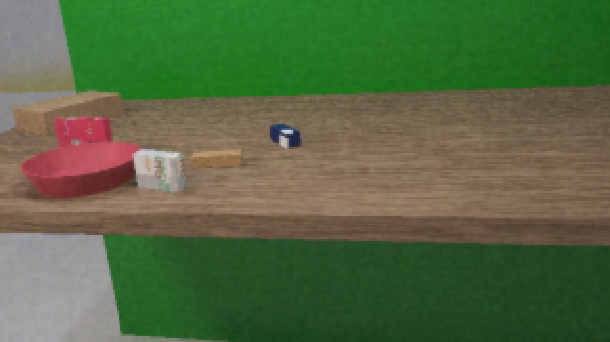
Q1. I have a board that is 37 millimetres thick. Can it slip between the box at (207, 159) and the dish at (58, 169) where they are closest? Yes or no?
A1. Yes

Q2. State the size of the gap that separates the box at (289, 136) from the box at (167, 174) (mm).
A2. 188 millimetres

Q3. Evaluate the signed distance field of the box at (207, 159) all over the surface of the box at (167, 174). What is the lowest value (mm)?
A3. 67 millimetres

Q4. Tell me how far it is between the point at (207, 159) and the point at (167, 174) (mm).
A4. 94 millimetres

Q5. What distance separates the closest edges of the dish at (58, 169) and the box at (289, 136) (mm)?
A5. 199 millimetres

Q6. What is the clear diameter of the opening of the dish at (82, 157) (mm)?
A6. 144 millimetres

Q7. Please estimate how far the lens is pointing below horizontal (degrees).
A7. 18 degrees

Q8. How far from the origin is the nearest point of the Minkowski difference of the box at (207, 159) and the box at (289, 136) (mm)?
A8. 75 millimetres

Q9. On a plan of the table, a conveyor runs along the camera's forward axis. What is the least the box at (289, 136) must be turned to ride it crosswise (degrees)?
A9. 63 degrees

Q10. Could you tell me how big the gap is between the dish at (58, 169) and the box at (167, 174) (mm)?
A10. 11 millimetres

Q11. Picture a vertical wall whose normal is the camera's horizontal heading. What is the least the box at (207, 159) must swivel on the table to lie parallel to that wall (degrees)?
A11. 2 degrees

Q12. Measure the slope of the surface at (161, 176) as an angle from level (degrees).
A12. 90 degrees

